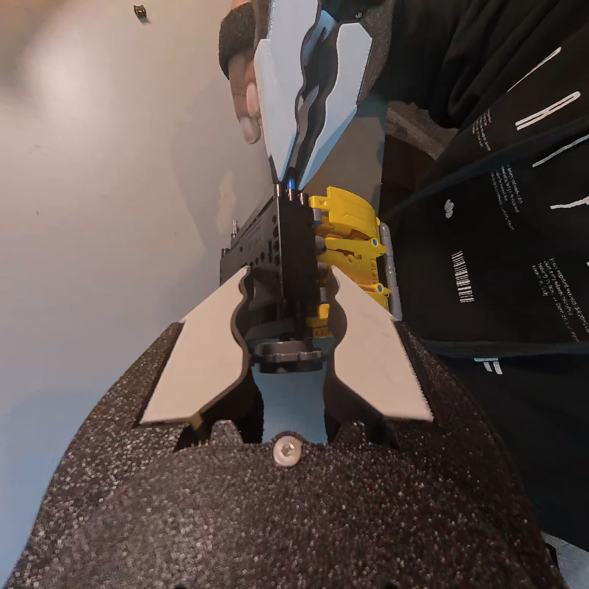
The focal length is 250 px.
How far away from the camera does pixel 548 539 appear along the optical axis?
30.0cm

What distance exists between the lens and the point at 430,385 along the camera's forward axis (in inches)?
2.78

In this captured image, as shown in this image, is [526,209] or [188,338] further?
[526,209]

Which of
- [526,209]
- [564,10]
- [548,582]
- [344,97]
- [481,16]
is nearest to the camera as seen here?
[548,582]

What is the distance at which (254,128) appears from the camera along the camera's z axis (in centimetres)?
16.9

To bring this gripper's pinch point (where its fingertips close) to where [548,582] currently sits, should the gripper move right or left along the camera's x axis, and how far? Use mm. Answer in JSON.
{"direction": "right", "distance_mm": 41}

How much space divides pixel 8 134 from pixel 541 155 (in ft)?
1.288

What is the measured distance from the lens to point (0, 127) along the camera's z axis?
0.172 metres

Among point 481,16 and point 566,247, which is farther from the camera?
point 481,16

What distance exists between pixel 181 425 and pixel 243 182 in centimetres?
23.6

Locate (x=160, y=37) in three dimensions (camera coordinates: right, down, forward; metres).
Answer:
(-0.124, -0.238, 0.229)

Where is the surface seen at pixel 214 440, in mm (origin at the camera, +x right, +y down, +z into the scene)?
(-18, 33, 57)

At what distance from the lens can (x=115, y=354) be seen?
7.20 inches

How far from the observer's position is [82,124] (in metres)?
0.193

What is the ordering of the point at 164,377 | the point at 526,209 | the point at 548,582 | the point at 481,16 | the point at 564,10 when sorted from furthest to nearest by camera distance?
the point at 481,16
the point at 564,10
the point at 526,209
the point at 164,377
the point at 548,582

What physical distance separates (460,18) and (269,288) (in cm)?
40.0

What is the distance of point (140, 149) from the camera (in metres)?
0.209

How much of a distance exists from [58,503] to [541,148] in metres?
0.316

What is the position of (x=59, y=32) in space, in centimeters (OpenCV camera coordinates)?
(-18.6, -20.7, 19.5)

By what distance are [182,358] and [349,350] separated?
5.4cm

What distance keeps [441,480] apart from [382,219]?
1.032ft

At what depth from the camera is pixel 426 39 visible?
28.9 cm

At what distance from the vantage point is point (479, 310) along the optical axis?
0.199m

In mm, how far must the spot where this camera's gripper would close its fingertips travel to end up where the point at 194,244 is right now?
114

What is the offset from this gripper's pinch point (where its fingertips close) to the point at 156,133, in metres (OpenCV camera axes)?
(-0.121, -0.127, 0.064)

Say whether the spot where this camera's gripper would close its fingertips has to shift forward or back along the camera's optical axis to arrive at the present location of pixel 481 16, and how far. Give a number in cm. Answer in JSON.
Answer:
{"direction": "forward", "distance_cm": 11.5}
